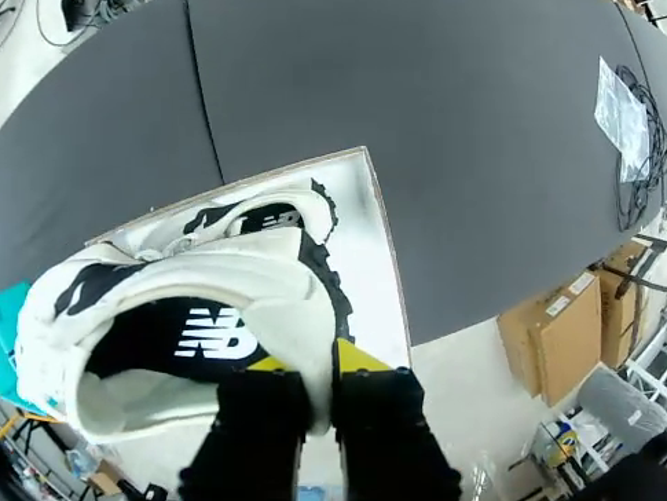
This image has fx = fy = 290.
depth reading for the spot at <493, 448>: 177.6 centimetres
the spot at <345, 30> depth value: 32.9 centimetres
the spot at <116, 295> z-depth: 9.4 centimetres
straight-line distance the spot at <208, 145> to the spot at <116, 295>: 32.5 centimetres
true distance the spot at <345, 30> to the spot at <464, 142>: 23.9 centimetres
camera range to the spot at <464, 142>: 38.1 centimetres
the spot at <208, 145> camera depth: 35.9 centimetres
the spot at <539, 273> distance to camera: 45.1 centimetres
